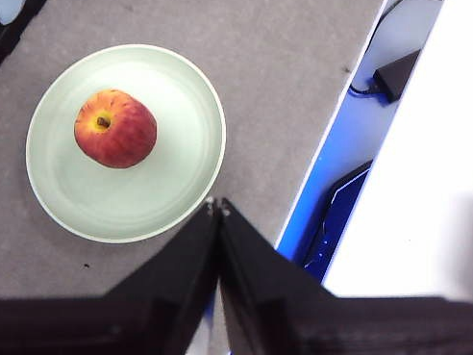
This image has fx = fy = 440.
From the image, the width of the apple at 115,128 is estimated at 77 mm.
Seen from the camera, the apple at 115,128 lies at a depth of 395 mm.
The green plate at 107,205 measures 199 mm across.
